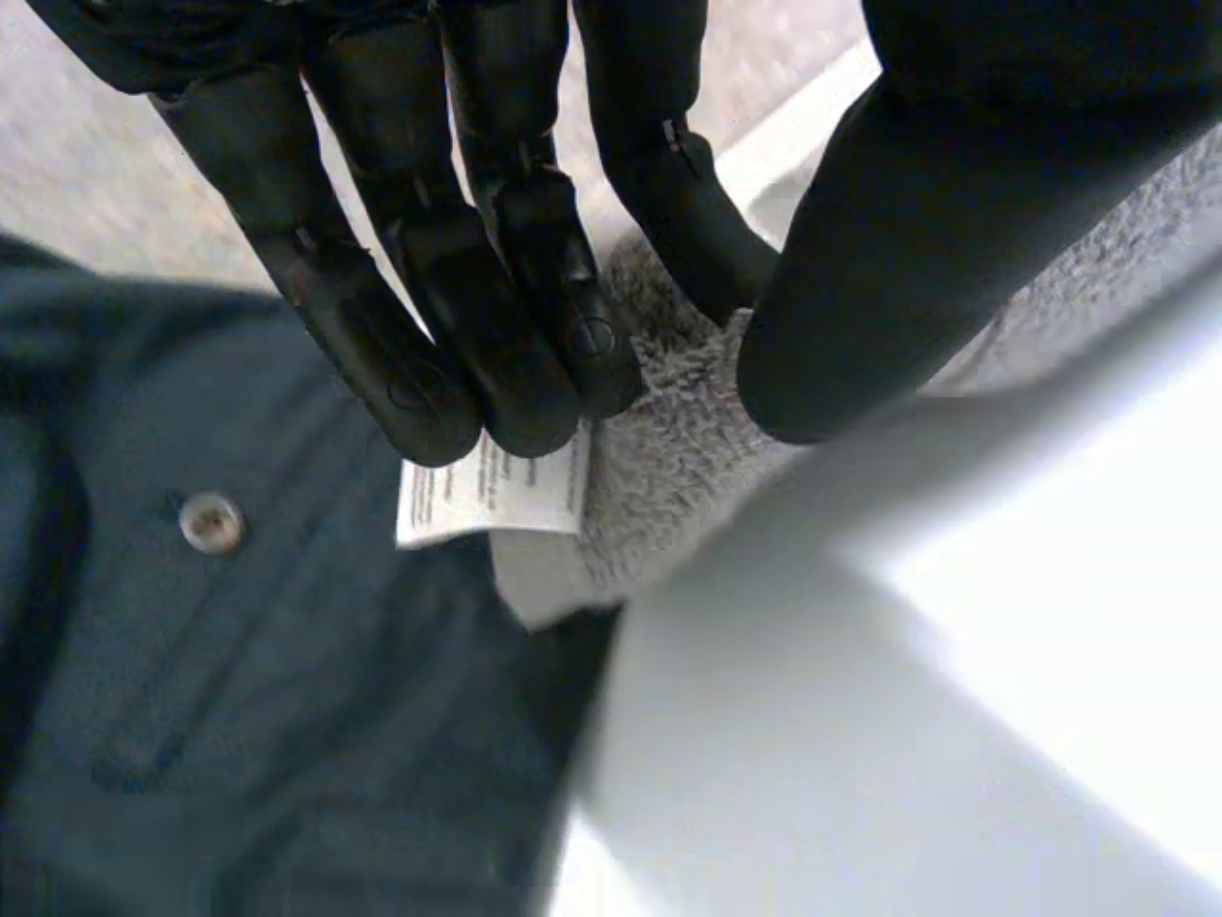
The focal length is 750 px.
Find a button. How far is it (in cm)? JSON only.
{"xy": [212, 522], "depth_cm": 20.2}
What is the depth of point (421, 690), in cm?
19.9
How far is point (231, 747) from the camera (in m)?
0.177
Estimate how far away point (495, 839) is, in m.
0.156
